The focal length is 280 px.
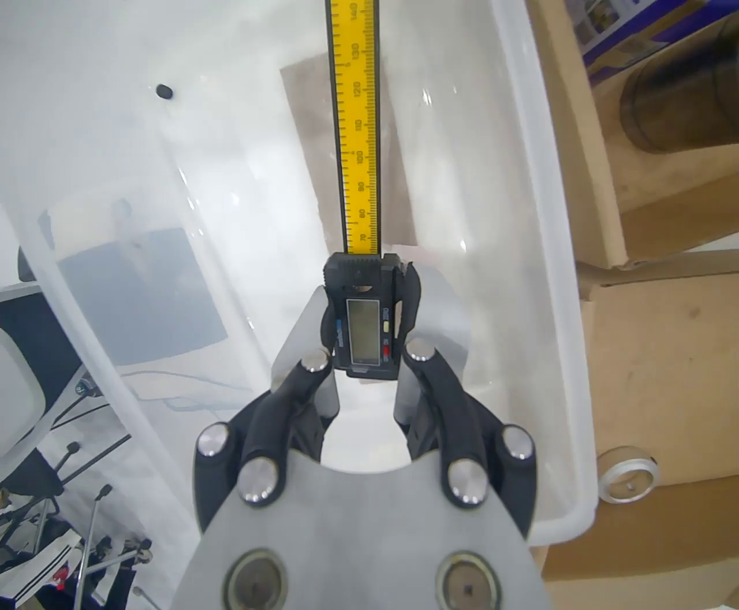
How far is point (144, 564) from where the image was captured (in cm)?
167.6

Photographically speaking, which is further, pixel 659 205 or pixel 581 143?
pixel 659 205

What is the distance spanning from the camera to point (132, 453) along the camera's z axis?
131.3 cm

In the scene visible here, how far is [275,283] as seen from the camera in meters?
0.198

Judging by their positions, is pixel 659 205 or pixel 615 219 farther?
pixel 659 205

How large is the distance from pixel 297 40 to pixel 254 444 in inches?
7.80

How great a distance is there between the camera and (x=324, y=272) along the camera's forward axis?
113 mm

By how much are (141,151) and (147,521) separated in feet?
7.434

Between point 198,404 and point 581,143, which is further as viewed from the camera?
point 198,404

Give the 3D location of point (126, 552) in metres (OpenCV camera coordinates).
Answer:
(-1.541, 1.642, 1.532)

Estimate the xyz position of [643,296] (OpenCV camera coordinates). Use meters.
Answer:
(0.174, 0.002, 0.166)

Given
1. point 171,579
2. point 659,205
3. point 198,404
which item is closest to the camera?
point 659,205

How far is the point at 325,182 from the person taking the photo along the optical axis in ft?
0.562

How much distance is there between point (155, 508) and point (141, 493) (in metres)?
0.120

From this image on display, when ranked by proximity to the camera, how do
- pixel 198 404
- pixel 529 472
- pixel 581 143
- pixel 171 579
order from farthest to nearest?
1. pixel 171 579
2. pixel 198 404
3. pixel 581 143
4. pixel 529 472

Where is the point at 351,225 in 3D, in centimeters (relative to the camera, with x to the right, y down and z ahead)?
(-0.7, -2.7, 10.9)

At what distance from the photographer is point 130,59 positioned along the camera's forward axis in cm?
16.1

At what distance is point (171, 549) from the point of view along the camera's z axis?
1551 mm

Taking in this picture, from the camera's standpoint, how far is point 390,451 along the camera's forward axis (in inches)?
9.21

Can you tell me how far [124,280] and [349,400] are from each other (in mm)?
208

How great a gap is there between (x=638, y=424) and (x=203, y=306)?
0.345m

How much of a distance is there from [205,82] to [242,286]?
0.131m

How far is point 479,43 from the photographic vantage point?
0.136m
